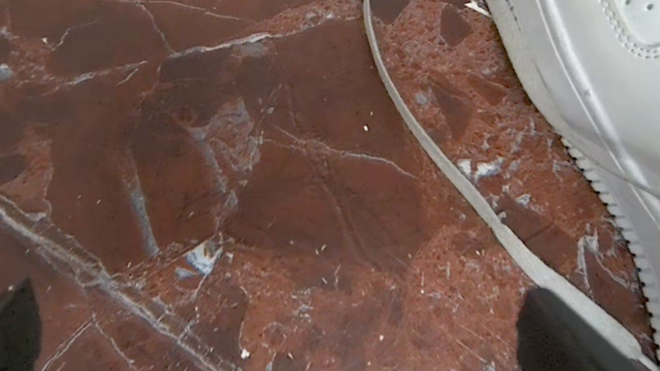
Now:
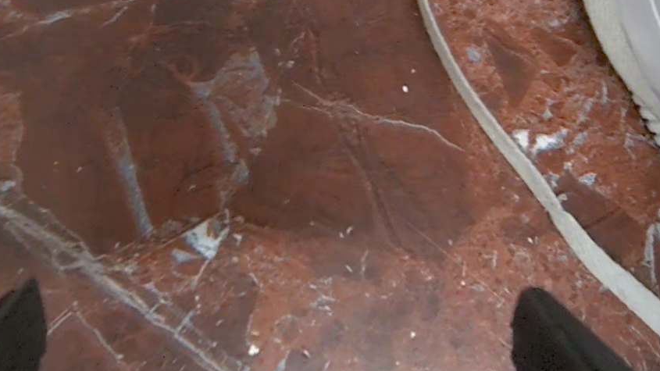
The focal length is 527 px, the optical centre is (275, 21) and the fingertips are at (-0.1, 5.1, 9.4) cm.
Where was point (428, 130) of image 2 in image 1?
[386, 162]
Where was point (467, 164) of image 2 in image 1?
[420, 189]
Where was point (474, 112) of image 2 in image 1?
[423, 146]
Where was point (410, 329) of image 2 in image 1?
[378, 332]
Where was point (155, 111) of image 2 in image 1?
[161, 152]
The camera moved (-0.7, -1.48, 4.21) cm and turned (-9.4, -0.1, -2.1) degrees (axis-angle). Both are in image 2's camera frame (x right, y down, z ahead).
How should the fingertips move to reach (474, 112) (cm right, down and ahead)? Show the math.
Same point in image 1: (423, 146)
Lens distortion: small
Without the rotation = (423, 146) rotated by (9.4, 0.1, 2.1) degrees = (417, 63)
Parallax in x = 417 - 474 = -57 px
Pixels from centre = 417 - 275 = 142 px
Depth = (focal length * move right - pixels from centre * move ahead) / parallax = (527 * (-0.7) - 142 * 4.21) / (-57) = (-368.9 - 597.82) / (-57) = -966.72 / (-57) = 17.0 cm
Right of the camera = (x - centre x) * depth / focal length = (474 - 275) * 17.0 / 527 = 6.4 cm
Down from the camera = (y - centre y) * depth / focal length = (112 - 21) * 17.0 / 527 = 2.9 cm
Offset = (right, down, depth) - fingertips = (6.4, 2.9, 17.0) - (-0.1, 5.1, 9.4) = (6.5, -2.2, 7.6) cm
If I closed now, would that point be between the fingertips? no
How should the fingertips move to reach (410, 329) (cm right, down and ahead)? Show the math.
Same point in image 1: (378, 332)
Lens distortion: small
Without the rotation = (378, 332) rotated by (9.4, 0.1, 2.1) degrees = (362, 228)
Parallax in y = 228 - 329 = -101 px
Pixels from centre = 228 - 21 = 207 px
Depth = (focal length * move down - pixels from centre * move ahead) / parallax = (527 * (-1.48) - 207 * 4.21) / (-101) = (-779.96 - 871.47) / (-101) = -1651.43 / (-101) = 16.4 cm
Right of the camera ≈ 4.2 cm
Down from the camera ≈ 9.0 cm
Offset = (right, down, depth) - fingertips = (4.2, 9.0, 16.4) - (-0.1, 5.1, 9.4) = (4.3, 3.9, 7.0) cm
If I closed now, would that point be between the fingertips? no
